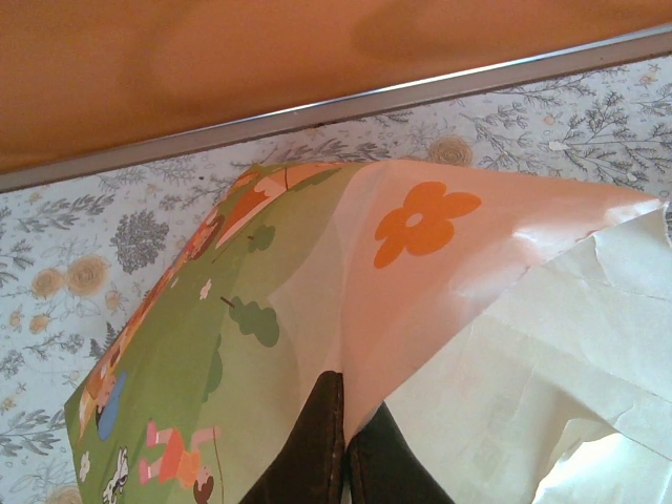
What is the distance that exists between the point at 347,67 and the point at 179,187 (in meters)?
0.202

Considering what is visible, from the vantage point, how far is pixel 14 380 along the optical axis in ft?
1.177

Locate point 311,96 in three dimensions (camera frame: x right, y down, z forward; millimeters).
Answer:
(-26, -161, 424)

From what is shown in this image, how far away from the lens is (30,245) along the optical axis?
1.326 feet

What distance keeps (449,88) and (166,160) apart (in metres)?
0.295

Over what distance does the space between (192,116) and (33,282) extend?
226 mm

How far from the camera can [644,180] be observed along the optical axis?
33.9 cm

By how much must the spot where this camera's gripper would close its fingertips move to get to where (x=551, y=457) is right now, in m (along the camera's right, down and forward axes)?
(0.133, 0.097, 0.159)

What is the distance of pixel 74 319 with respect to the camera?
37.0cm

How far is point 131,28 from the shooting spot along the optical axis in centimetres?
33.2

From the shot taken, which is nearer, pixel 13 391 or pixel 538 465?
pixel 538 465

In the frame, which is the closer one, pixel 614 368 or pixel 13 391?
pixel 614 368

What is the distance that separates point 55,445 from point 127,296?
0.432 ft

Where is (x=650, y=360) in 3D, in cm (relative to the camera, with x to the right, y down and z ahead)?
(20.7, 7.2, 26.7)

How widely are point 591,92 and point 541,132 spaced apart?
64 mm

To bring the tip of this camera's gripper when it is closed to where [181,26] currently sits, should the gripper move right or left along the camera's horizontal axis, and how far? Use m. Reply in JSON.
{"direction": "left", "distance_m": 0.131}

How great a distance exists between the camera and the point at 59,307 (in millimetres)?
377

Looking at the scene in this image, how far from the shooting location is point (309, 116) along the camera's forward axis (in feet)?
1.378

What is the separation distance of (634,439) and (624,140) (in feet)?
0.800

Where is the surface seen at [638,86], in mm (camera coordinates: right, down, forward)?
(275, -149, 368)

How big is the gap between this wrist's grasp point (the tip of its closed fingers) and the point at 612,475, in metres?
0.266

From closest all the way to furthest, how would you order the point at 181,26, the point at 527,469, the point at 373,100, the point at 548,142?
the point at 527,469 < the point at 181,26 < the point at 548,142 < the point at 373,100

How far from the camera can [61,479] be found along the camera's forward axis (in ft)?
1.065

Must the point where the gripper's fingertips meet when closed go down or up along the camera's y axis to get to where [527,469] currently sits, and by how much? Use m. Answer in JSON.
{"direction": "down", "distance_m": 0.104}

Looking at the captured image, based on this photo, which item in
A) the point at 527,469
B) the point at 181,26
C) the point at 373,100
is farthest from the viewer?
the point at 373,100

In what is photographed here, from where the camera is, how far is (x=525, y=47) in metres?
0.401

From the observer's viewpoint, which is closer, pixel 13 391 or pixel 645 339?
pixel 645 339
